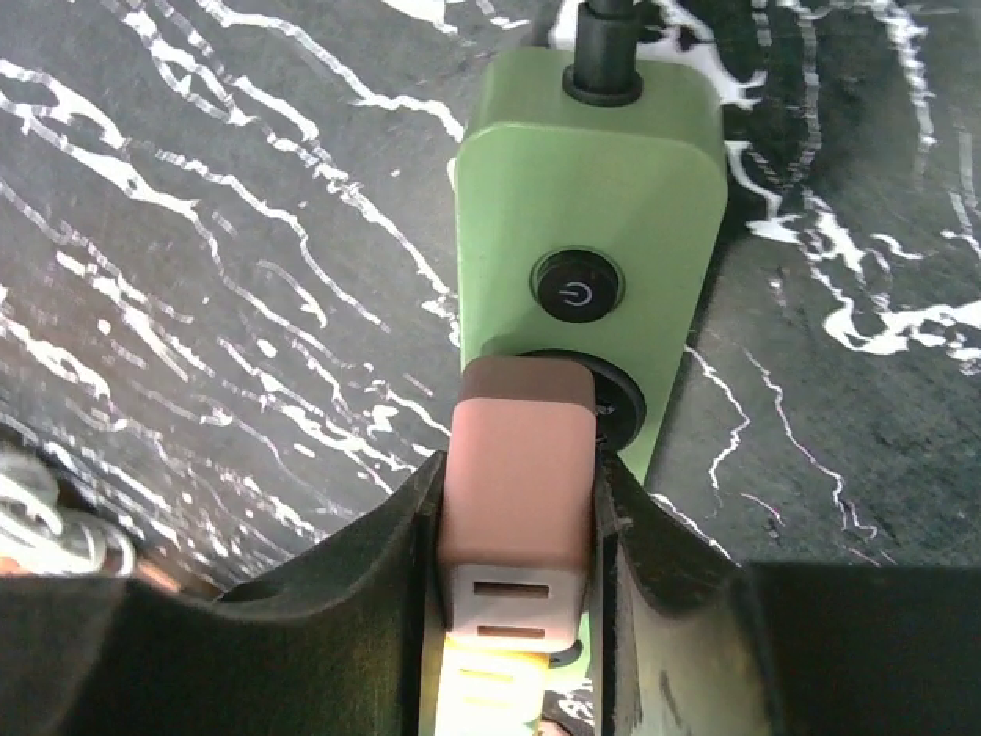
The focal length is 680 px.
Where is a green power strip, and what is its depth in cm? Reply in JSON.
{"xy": [590, 181], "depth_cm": 10.9}
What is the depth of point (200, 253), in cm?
21.9
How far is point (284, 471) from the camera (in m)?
0.308
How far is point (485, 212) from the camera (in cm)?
11.6
